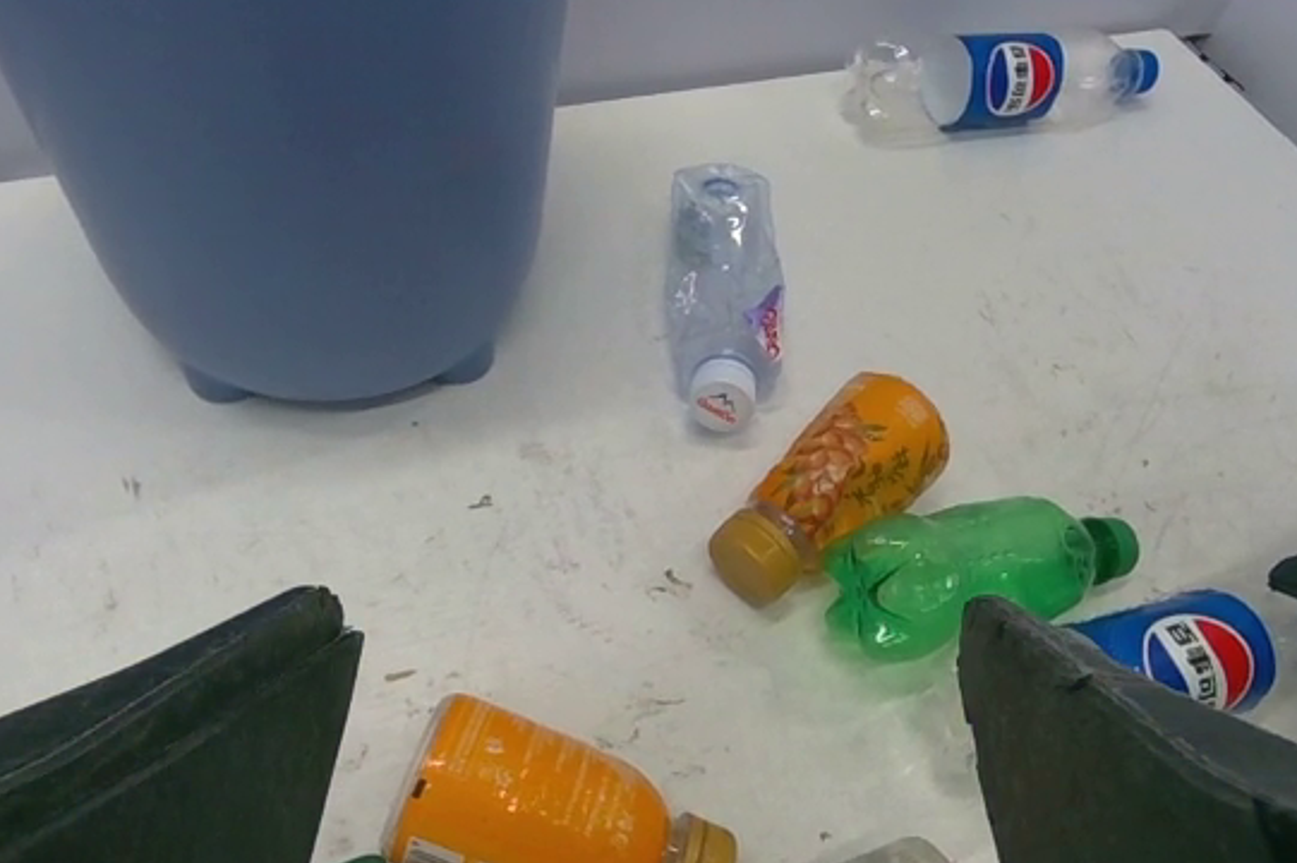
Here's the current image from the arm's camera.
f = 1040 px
Pulling the green bottle at 1010,547 to centre it in the picture: is the leading edge its left or right side?
Left.

If something struck the green bottle at 1010,547 on its left as seen in the photo, would the green bottle at 1010,547 move toward the middle or the edge of the frame?
The edge.

With x set to the blue-capped bottle at 955,85's center column, would img[:, x:] contain the orange bottle at 531,823's center?
No.

Should a planner that only sees the left half of the picture be able to grasp the blue bin at 276,63?
Yes.

Suppose the image were accidentally flipped top-to-bottom. On which side of centre would the blue bin at 276,63 then be, right or left?
Left.

